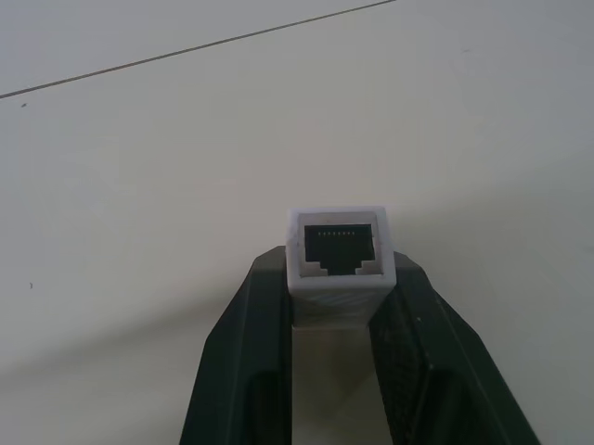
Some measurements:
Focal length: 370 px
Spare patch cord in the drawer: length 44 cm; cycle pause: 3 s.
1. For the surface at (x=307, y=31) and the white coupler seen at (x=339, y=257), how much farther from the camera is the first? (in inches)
3.8 inches
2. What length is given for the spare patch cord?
44 cm
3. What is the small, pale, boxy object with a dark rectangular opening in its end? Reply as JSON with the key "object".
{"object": "Ethernet coupler"}
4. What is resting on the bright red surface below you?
The surface isn't red; it's a plain whitish-grey.
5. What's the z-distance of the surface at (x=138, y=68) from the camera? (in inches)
6.3 inches
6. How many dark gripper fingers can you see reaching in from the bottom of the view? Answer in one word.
Two
